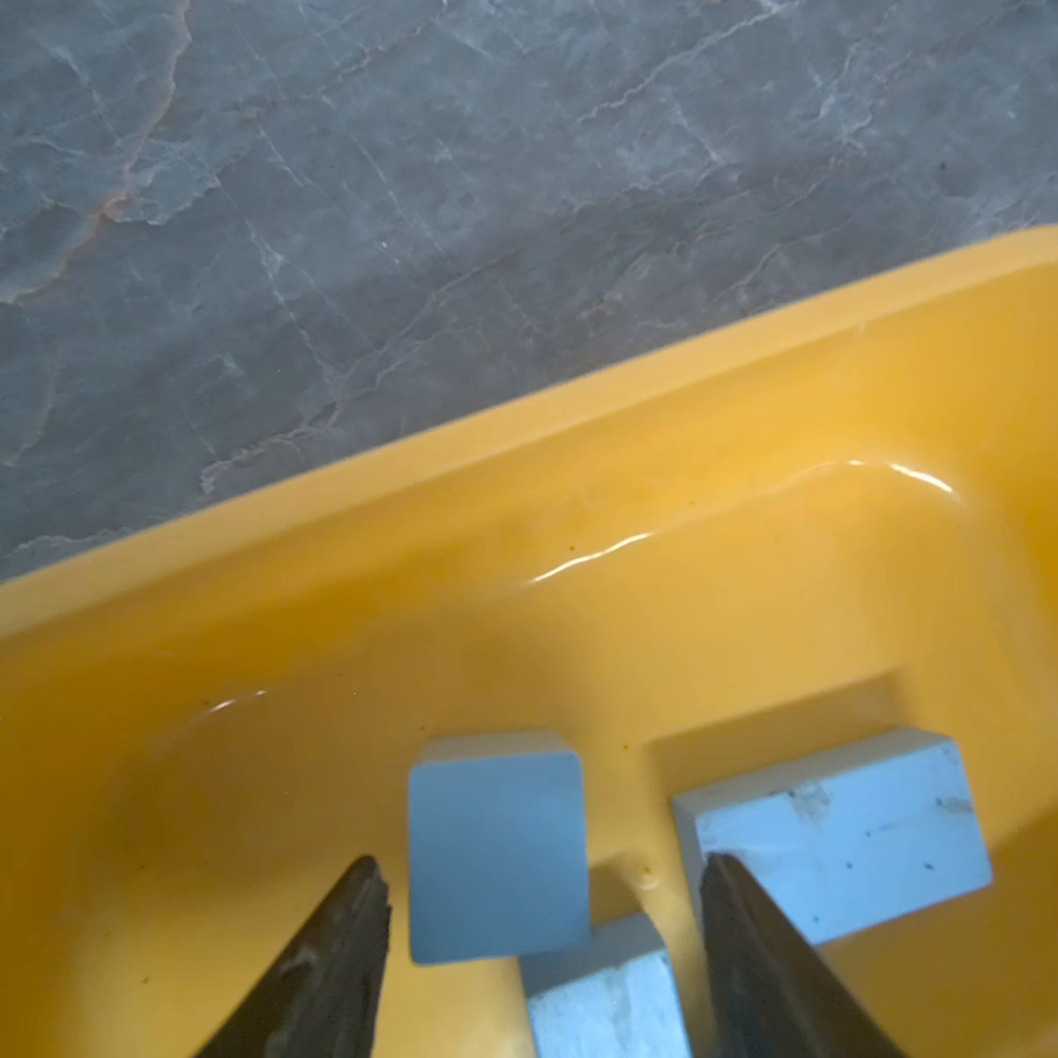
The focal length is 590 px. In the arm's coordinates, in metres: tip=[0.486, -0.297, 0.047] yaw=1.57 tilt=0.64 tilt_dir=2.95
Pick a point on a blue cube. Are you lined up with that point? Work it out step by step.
Blue cube: at (494, 852)
Where the gripper would land if lowered straight down: (540, 859)
Error right in the image ≈ -0.007 m
Error up in the image ≈ 0.001 m
Image right, in the arm's axes = (cos(yaw), sin(yaw)) = (cos(1.57), sin(1.57)) = (0.001, 1.000)
Image up, in the arm's axes = (-sin(yaw), cos(yaw)) = (-1.000, 0.001)
Move = error right * image right + error up * image up = -0.007 * (0.001, 1.000) + 0.001 * (-1.000, 0.001) = (-0.001, -0.007) m
Goal = tip + move = (0.486, -0.297) + (-0.001, -0.007) = (0.485, -0.304) m
Length of the move = sqrt((-0.001)^2 + (-0.007)^2) = 0.007 m
Lined up (within 0.02 m)? 0.007 < 0.02, so yes
